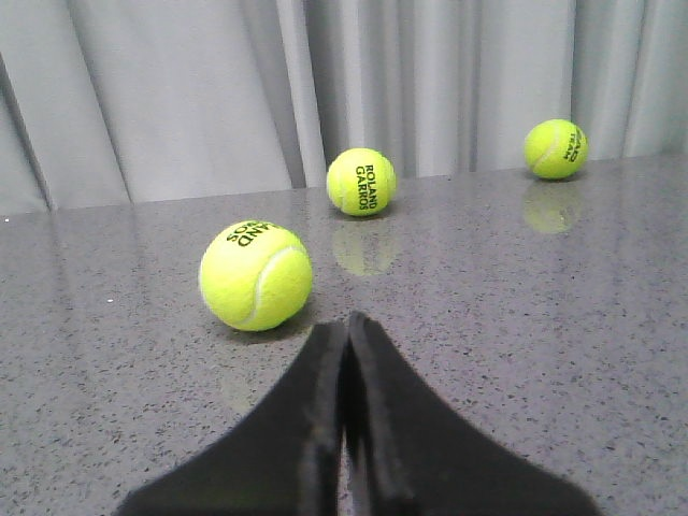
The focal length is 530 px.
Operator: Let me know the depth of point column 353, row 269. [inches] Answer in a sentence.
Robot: In camera coordinates, point column 353, row 269 has a depth of 16.3 in.
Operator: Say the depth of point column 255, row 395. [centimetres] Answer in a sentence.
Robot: Measured from the camera, point column 255, row 395 is 27.2 cm away.
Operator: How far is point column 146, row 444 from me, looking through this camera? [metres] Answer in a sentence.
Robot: The depth of point column 146, row 444 is 0.245 m.
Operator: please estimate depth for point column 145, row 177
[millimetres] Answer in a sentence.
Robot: Point column 145, row 177 has a depth from the camera of 653 mm.
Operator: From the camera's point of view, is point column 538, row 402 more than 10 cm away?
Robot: yes
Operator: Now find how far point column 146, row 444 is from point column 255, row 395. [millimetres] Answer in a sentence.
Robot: Taking depth into account, point column 255, row 395 and point column 146, row 444 are 55 mm apart.
